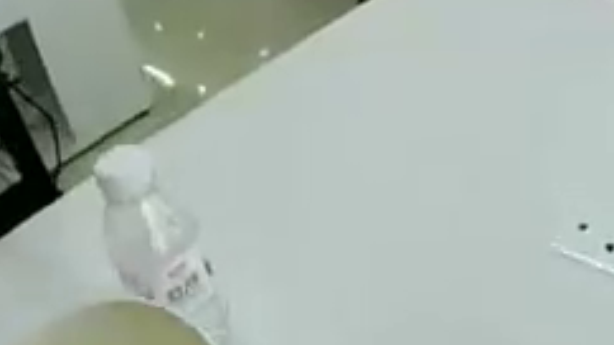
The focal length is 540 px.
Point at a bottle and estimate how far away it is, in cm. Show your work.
Position in the image: (156, 252)
Edge pixels: (115, 263), (196, 235)
Size in pixels = sqrt((196 - 115)^2 + (263 - 235)^2) = 86 px
Physical size ≈ 5.6 cm
Distance from the camera = focal length * physical size / size in pixels = 540 * 5.6 / 86 = 35.2 cm
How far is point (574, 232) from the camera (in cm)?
39.1
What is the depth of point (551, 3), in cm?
74.7
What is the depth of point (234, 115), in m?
0.666
